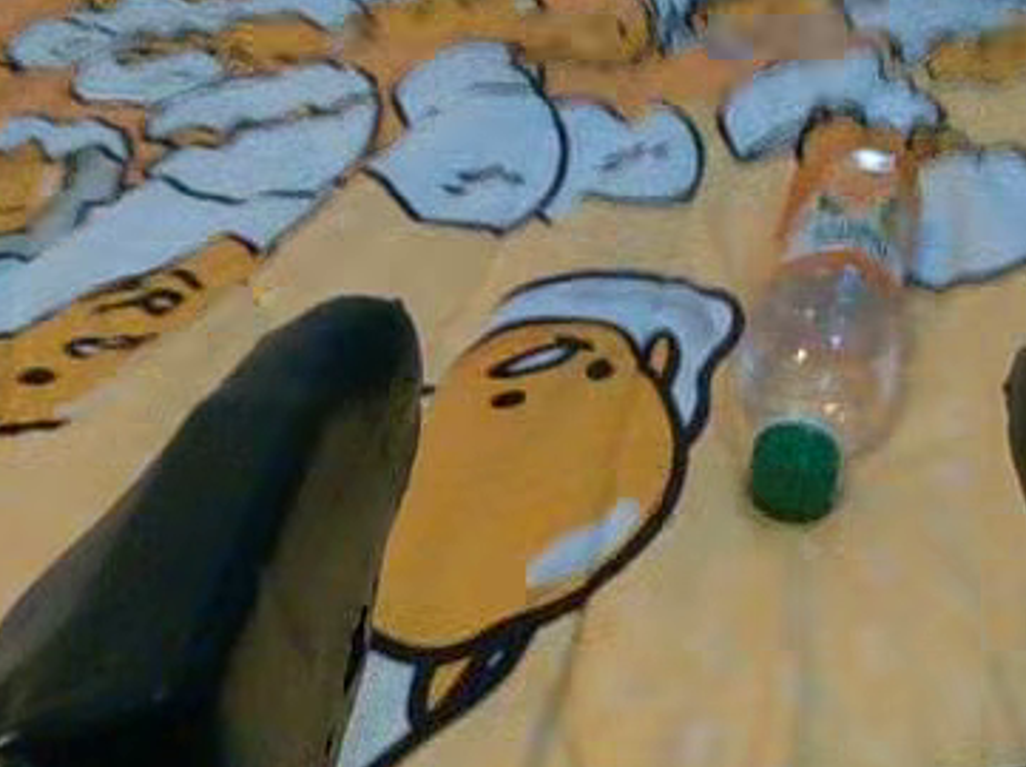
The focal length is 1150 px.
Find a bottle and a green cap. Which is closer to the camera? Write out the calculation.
Bottle: pixel (822, 356), depth: about 42.8 cm
Green cap: pixel (797, 455), depth: about 37.3 cm
Depths: 37.3 < 42.8
Closer: green cap
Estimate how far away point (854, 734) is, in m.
0.30
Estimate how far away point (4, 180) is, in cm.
63.5
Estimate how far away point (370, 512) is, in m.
0.09
